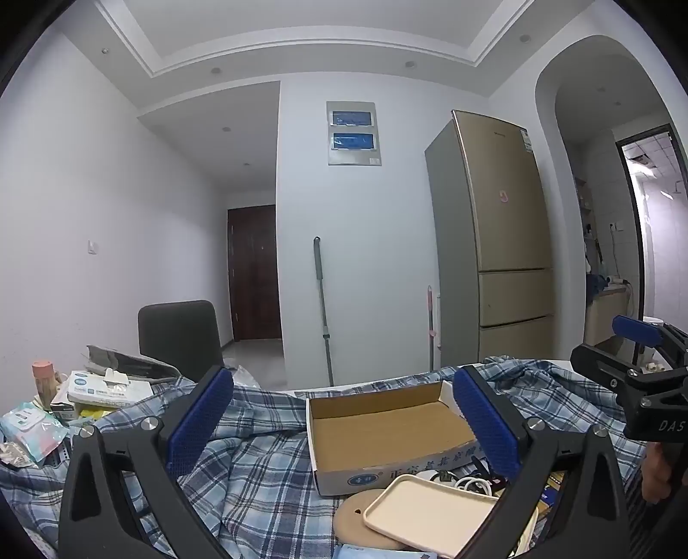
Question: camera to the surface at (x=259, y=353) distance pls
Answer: about 3422 mm

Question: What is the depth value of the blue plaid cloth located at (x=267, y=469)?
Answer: about 262 mm

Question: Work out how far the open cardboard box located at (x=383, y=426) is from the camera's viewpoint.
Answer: about 360 mm

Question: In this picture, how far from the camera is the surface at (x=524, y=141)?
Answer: about 1043 mm

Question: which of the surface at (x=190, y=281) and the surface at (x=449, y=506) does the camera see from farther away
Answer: the surface at (x=190, y=281)

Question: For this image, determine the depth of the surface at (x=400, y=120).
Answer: about 1498 mm

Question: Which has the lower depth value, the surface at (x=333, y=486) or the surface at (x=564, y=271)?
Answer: the surface at (x=333, y=486)

